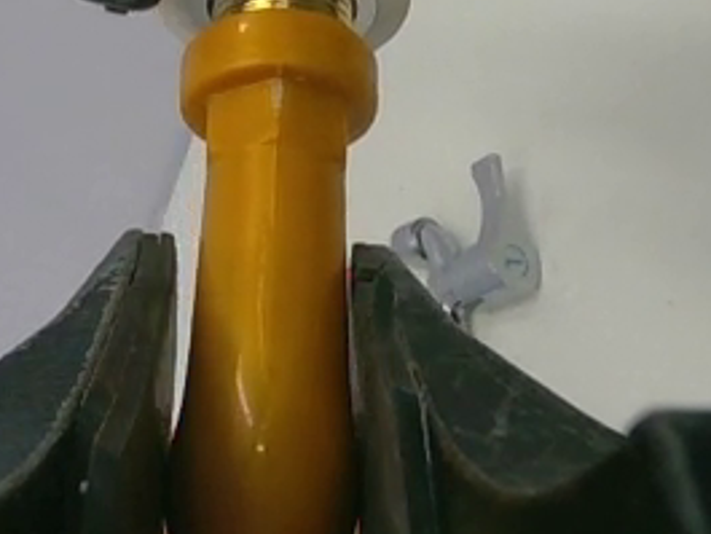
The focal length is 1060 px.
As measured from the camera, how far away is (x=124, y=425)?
0.308 feet

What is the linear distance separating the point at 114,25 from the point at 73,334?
660 mm

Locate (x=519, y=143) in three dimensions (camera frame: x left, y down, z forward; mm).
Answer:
(-78, -60, 509)

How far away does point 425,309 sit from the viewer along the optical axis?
116 millimetres

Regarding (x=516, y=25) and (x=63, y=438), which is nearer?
(x=63, y=438)

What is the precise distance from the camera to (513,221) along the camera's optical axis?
0.482 metres

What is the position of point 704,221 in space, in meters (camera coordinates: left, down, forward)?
(-0.135, -0.019, 0.420)

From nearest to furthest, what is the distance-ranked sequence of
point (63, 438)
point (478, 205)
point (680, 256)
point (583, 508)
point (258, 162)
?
point (583, 508), point (63, 438), point (258, 162), point (680, 256), point (478, 205)

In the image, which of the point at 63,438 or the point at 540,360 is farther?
the point at 540,360

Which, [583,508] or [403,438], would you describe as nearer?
[583,508]

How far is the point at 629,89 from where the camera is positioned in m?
0.464

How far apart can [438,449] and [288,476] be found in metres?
0.040

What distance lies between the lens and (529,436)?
83mm

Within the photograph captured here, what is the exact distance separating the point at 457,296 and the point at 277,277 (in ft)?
1.202

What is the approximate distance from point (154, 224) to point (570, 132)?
379 millimetres

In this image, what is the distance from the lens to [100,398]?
9.0 cm

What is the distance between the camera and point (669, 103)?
446 mm

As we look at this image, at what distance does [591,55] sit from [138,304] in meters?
0.408

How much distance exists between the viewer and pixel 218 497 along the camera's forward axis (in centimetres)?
11.6

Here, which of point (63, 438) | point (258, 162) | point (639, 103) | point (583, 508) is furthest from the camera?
point (639, 103)

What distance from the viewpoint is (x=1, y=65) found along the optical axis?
68.2cm

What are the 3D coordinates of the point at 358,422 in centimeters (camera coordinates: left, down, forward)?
(0.0, 1.8, 12.8)
